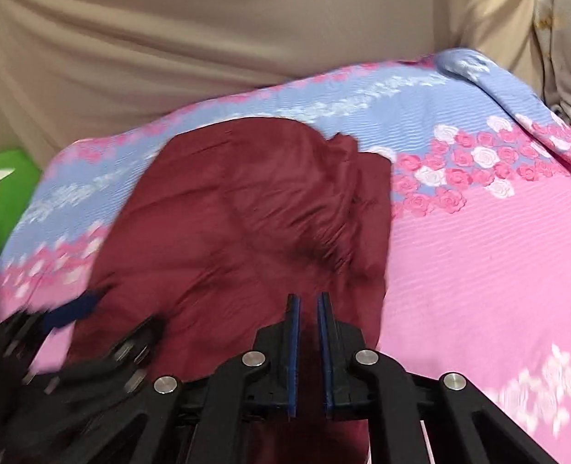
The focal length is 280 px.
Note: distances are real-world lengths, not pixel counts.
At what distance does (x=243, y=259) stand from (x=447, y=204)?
0.603 feet

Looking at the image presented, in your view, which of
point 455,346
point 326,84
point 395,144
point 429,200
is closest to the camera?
point 455,346

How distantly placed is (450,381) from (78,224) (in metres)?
0.526

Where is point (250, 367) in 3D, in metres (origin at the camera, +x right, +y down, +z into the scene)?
(-0.010, 0.038, 0.072)

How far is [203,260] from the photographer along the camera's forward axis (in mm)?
187

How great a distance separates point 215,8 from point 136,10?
150mm

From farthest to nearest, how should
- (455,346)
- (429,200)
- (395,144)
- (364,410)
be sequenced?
(395,144)
(429,200)
(455,346)
(364,410)

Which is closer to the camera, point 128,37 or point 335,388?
point 335,388

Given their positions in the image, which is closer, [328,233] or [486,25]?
[328,233]

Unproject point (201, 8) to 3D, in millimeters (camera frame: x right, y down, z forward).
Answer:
(-154, -382, 365)

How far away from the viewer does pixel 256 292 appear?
0.560ft

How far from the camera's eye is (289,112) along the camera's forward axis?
43.2cm

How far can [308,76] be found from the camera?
500 millimetres

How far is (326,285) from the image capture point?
173 mm

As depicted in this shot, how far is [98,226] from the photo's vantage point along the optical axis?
1.202ft

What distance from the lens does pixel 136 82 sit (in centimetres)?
47.4

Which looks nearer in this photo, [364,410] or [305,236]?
[364,410]

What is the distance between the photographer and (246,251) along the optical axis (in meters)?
0.188

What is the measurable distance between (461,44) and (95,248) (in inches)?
27.56

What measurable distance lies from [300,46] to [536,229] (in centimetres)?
48.1

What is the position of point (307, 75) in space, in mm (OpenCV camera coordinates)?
(39, -307, 499)

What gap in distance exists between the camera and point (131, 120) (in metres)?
0.549

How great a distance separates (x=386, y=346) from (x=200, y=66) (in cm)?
54.7
